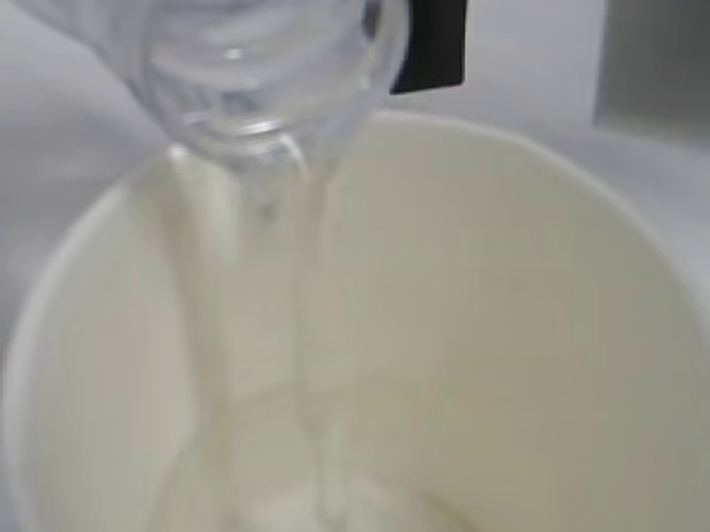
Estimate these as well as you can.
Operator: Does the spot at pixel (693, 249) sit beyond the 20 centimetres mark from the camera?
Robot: yes
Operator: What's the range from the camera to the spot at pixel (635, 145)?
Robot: roughly 32.1 centimetres
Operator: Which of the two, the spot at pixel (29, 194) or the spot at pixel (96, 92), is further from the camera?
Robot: the spot at pixel (96, 92)
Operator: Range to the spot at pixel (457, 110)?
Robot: roughly 33.4 centimetres
